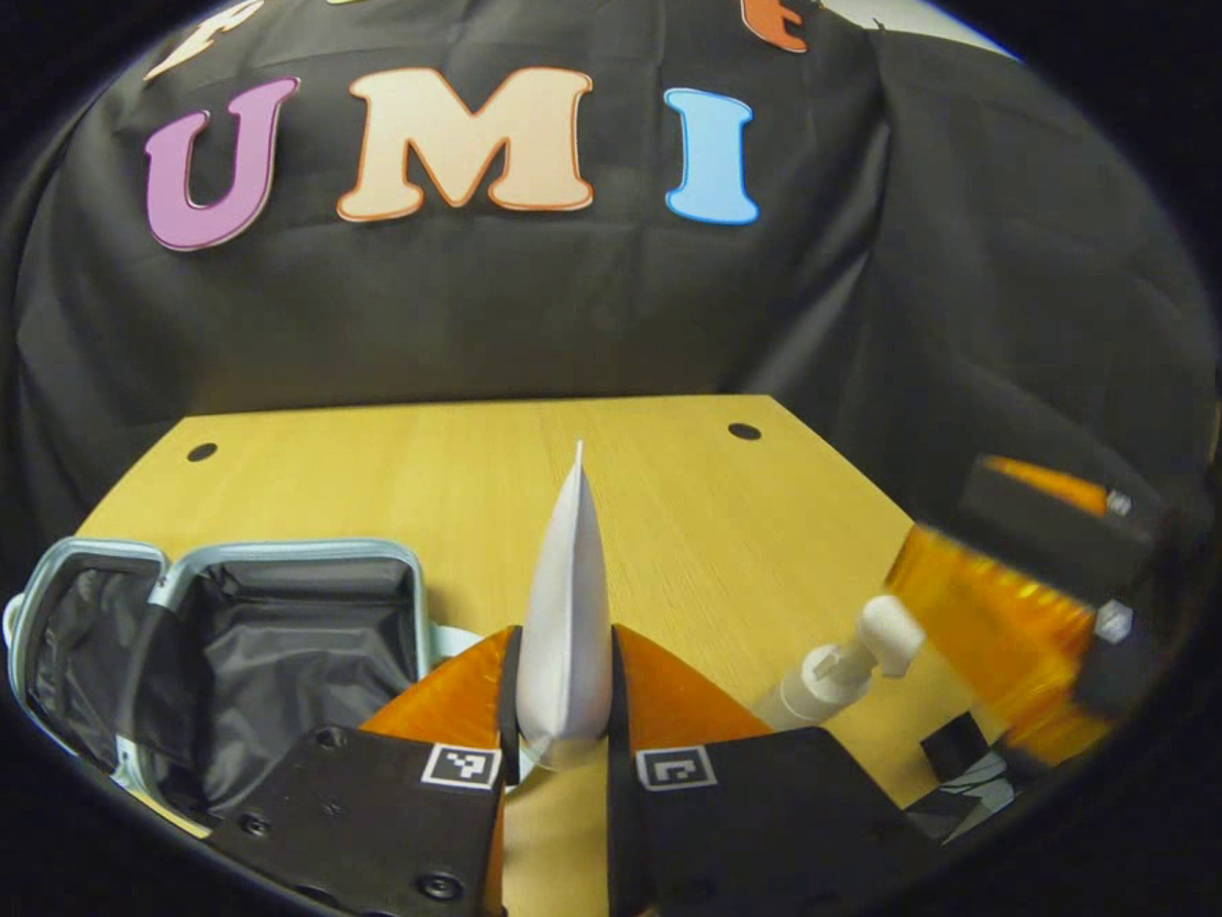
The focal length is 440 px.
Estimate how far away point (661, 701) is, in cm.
8.9
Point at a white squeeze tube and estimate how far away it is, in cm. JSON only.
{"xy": [564, 646], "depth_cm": 9.5}
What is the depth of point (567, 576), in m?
0.112
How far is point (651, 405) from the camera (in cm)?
70.3
